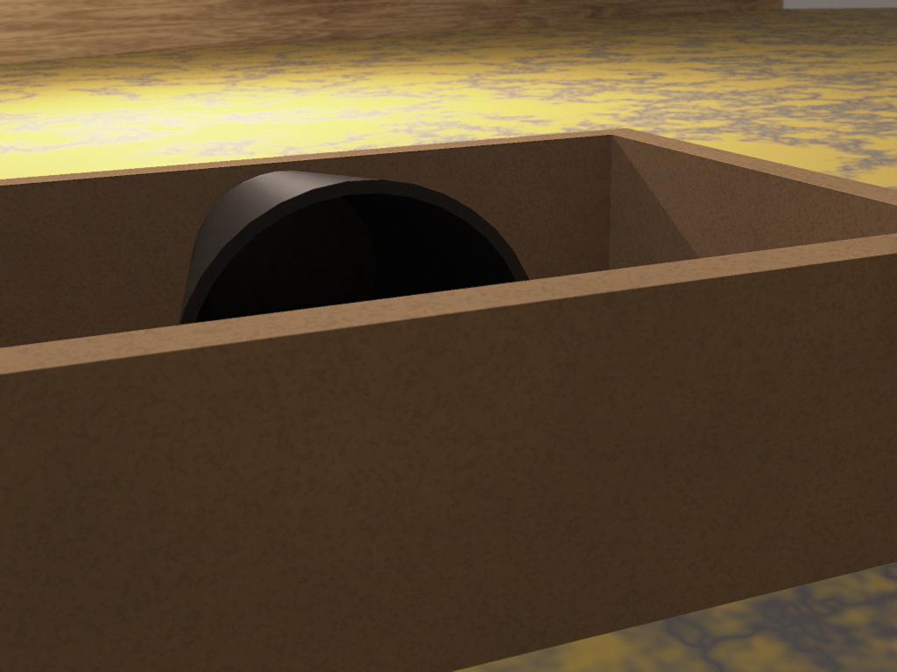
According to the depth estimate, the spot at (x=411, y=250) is 29 cm from the camera.
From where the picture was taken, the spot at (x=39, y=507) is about 16 cm away.
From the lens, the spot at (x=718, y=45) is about 216 cm away.
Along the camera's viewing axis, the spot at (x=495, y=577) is 20 cm out.
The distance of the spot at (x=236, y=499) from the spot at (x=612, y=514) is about 8 cm.
